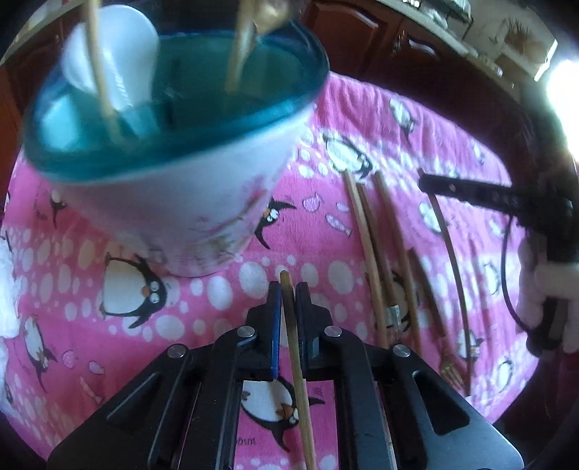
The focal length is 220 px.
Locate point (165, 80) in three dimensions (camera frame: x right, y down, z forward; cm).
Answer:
(-6.3, -8.2, 8.3)

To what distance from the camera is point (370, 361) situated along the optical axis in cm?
6.6

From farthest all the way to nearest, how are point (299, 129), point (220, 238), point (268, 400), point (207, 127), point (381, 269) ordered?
1. point (381, 269)
2. point (268, 400)
3. point (220, 238)
4. point (299, 129)
5. point (207, 127)

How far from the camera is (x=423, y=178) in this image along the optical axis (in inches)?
6.67

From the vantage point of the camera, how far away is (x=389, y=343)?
137 millimetres

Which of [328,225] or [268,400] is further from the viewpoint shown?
[328,225]

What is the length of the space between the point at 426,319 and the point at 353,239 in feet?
0.315

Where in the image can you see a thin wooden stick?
(295, 347)

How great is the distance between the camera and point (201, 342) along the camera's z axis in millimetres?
115

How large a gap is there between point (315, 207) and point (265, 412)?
152 millimetres

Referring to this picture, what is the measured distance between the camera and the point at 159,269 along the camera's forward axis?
5.09 inches

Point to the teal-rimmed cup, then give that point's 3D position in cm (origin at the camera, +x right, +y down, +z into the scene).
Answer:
(173, 202), at (-2.7, -0.8, 4.9)

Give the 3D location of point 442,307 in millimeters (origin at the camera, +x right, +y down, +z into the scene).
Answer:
(143, 65, 160)

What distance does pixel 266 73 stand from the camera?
0.267 ft

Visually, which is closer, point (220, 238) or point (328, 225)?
point (220, 238)

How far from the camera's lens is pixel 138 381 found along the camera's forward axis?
0.153 ft

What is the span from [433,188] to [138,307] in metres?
0.243

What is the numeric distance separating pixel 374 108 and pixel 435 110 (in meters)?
1.009

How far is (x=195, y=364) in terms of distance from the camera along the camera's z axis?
6.3 cm
